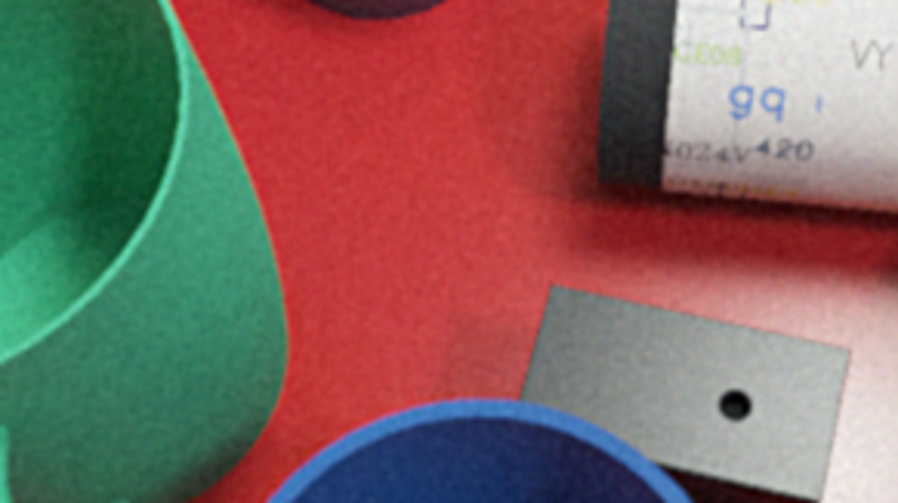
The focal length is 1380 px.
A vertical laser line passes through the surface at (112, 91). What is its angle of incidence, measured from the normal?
Around 85 deg.
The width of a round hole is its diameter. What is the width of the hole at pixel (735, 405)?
Around 0.7cm.
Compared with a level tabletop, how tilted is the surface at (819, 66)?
Around 35 deg.
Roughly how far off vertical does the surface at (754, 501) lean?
Around 1 deg.
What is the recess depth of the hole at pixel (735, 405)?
Around 1.0cm.
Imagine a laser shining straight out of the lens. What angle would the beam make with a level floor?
Around 64 deg.
